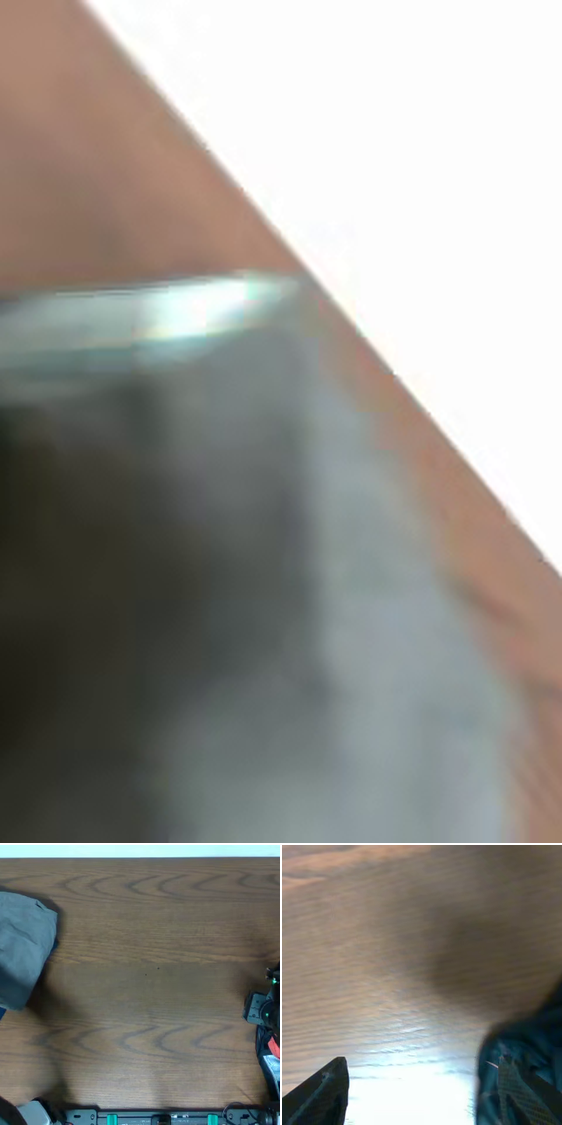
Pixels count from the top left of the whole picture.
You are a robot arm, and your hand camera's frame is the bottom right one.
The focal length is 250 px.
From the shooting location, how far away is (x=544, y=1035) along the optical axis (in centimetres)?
16.7

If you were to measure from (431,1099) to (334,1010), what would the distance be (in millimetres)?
98

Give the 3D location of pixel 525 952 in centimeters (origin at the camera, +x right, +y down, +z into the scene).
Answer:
(7.4, -2.3, 18.0)

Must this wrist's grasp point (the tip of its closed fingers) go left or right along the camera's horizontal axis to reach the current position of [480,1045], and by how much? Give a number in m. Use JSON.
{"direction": "right", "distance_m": 0.042}

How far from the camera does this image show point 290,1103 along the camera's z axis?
61mm

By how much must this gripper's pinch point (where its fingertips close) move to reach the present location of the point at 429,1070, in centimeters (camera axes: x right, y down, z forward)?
(0.6, 2.8, 8.8)

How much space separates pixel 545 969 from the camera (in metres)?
0.18

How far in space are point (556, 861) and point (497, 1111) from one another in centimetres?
17.7

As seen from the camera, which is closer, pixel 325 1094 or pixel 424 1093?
pixel 325 1094

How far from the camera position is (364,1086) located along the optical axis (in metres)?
0.19

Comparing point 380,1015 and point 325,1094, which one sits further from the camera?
point 380,1015

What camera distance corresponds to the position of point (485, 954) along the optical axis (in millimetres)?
183

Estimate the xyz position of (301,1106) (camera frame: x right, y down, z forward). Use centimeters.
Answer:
(-2.9, 2.9, 6.0)

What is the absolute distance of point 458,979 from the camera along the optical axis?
184 millimetres

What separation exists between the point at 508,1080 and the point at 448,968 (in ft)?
0.36

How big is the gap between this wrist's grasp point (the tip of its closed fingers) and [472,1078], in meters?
0.10

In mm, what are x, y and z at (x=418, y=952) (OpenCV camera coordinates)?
(-3, -24, 189)

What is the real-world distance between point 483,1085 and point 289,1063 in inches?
5.82

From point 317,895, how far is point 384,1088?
160 millimetres

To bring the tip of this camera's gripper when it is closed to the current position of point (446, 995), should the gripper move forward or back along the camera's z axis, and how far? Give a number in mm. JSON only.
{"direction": "forward", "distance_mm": 90}

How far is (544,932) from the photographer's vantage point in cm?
17.9

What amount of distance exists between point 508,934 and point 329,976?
0.458 ft

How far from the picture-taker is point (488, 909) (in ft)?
0.61

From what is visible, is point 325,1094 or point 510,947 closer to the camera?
point 325,1094

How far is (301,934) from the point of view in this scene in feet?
0.66
